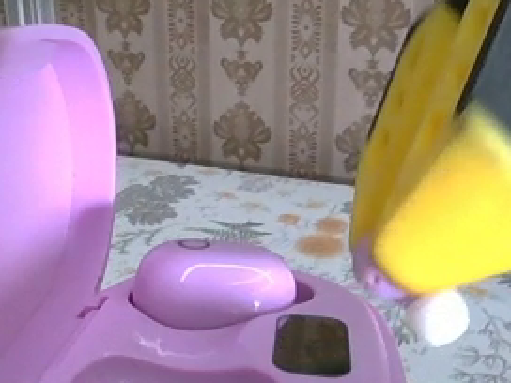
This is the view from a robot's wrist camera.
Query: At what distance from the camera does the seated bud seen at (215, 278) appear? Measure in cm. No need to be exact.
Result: about 9 cm
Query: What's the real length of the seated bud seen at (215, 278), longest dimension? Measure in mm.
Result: about 21 mm
